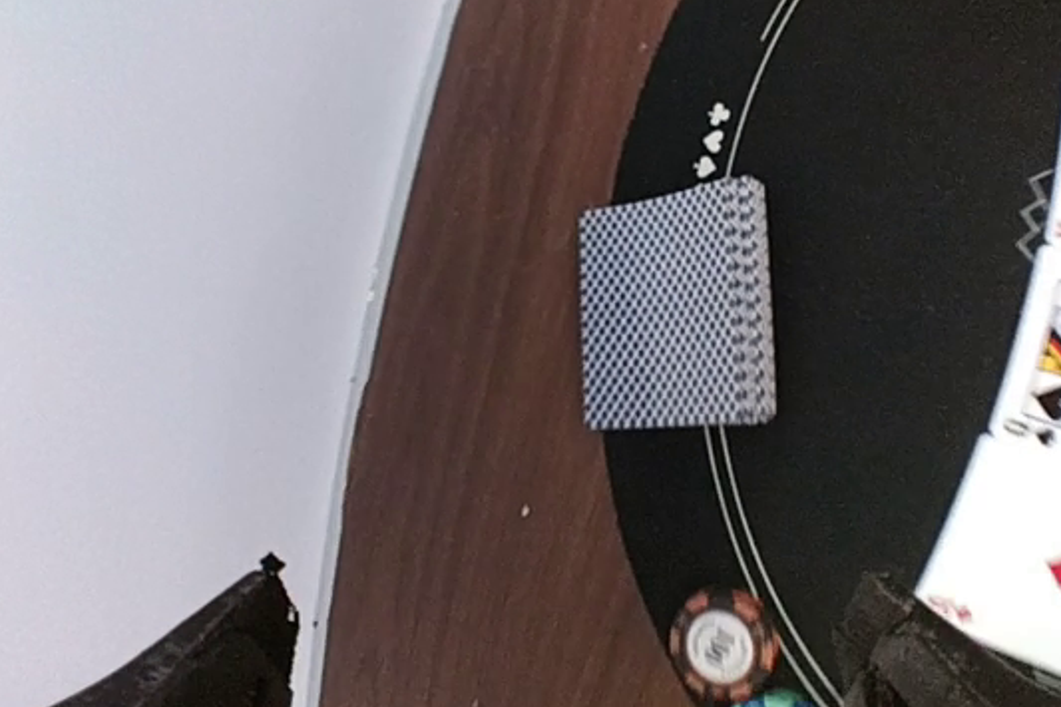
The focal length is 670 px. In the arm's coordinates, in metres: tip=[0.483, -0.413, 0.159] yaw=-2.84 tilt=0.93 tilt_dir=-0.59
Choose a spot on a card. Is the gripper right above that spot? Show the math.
Card: pixel (1052, 568)
Where the gripper would land: (843, 518)
Error right in the picture ≈ 0.070 m
Error up in the picture ≈ -0.020 m
Picture right, in the arm's axes = (cos(yaw), sin(yaw)) = (cos(-2.84), sin(-2.84)) = (-0.955, -0.297)
Picture up, in the arm's axes = (-sin(yaw), cos(yaw)) = (0.297, -0.955)
Move = error right × picture right + error up × picture up = 0.070 × (-0.955, -0.297) + (-0.020) × (0.297, -0.955) = (-0.073, -0.002) m
Goal = tip + move = (0.483, -0.413) + (-0.073, -0.002) = (0.410, -0.415) m
Distance to move = √((-0.073)² + (-0.002)²) = 0.073 m
Lined up (within 0.02 m)? 0.073 ≥ 0.02, so no
